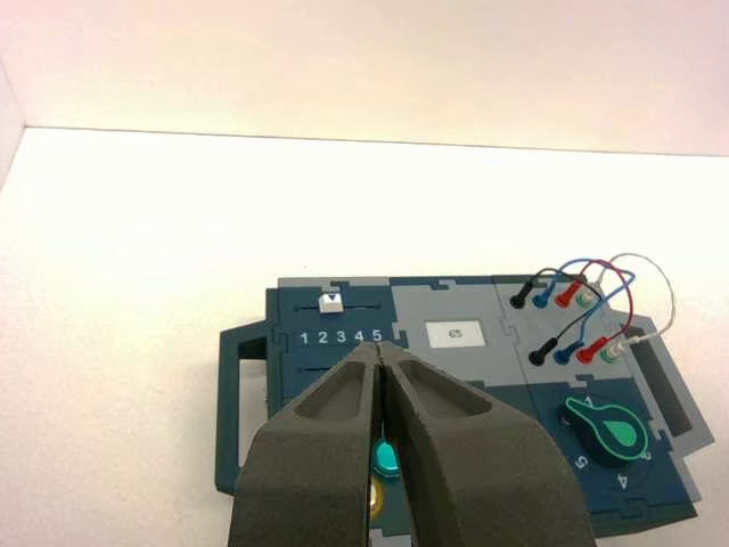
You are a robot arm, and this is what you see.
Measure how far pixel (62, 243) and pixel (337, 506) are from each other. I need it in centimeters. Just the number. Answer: 54.6
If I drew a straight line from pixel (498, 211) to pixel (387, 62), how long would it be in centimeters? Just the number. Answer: 23.0
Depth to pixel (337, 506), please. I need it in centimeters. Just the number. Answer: 6.9
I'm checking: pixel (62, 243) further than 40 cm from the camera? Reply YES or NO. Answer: YES.
